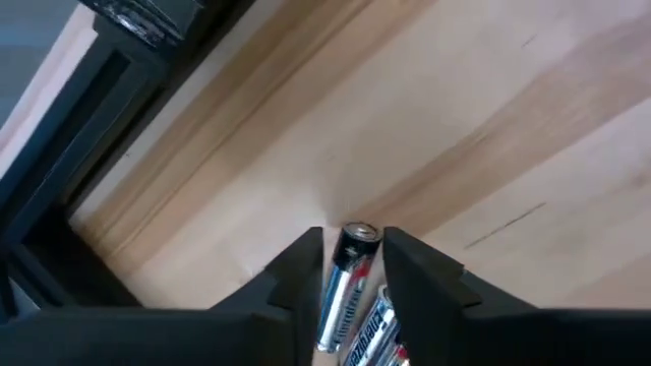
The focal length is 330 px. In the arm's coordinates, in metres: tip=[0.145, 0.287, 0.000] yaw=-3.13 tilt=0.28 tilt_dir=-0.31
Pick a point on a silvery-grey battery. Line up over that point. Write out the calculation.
Silvery-grey battery: pixel (349, 273)
Spot straight below the gripper: (359, 239)
Offset right in the image ≈ -0.003 m
Offset up in the image ≈ -0.013 m
Image right, in the arm's axes = (cos(yaw), sin(yaw)) = (cos(-3.13), sin(-3.13)) = (-1.000, -0.012)
Image up, in the arm's axes = (-sin(yaw), cos(yaw)) = (0.012, -1.000)
Move = offset right · image right + offset up · image up = -0.003 · (-1.000, -0.012) + (-0.013) · (0.012, -1.000) = (0.003, 0.013) m
Target = tip + move = (0.145, 0.287) + (0.003, 0.013) = (0.148, 0.300) m
Length of the move = √(0.003² + 0.013²) = 0.013 m
Already lined up (within 0.02 m)? 0.013 < 0.02, so yes
